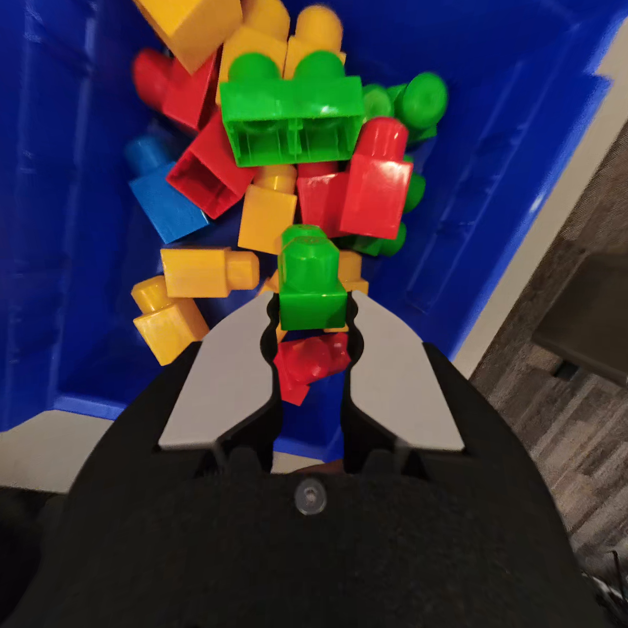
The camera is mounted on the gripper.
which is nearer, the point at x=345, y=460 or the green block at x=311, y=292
The green block at x=311, y=292
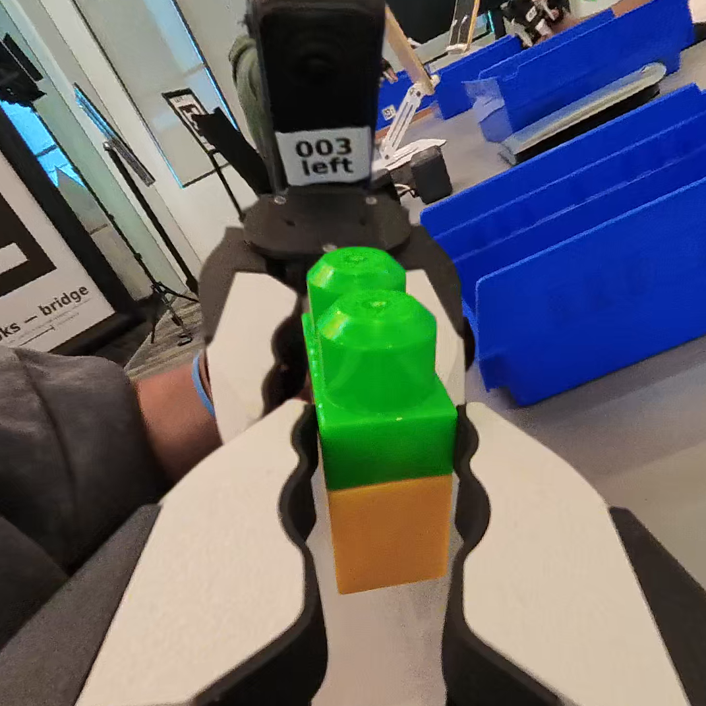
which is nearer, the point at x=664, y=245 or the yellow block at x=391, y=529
The yellow block at x=391, y=529
